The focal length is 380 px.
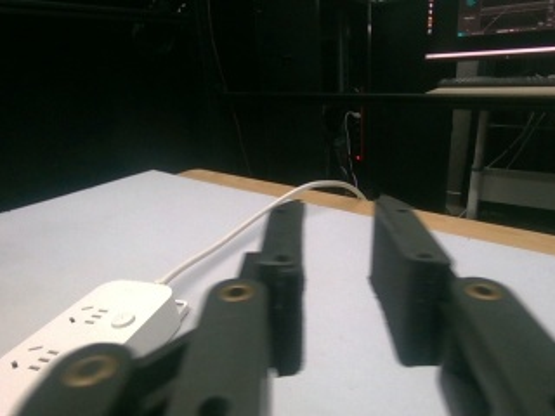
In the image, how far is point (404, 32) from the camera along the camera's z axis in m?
1.880

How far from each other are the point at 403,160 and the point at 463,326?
2.087 meters

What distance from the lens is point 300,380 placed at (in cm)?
24.3

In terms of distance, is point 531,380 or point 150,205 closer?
point 531,380

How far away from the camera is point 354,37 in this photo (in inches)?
78.80

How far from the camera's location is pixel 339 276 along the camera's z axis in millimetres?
356

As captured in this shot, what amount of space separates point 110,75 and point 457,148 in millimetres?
1533

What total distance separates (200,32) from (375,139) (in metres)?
1.135

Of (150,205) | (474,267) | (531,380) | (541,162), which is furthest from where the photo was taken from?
(541,162)

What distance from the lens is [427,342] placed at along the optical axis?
76 mm

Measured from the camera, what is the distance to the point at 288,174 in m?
1.803

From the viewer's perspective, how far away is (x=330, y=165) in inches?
77.68

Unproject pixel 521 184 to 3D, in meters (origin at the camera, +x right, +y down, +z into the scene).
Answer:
(1.061, -0.102, 1.577)

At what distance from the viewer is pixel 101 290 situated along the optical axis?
0.307 meters

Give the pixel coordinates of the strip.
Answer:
(61, 345)

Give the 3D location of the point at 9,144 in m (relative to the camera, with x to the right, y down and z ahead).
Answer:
(-0.631, -0.150, 0.920)

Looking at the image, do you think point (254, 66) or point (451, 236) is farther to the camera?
point (254, 66)

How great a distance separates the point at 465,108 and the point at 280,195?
0.715 metres
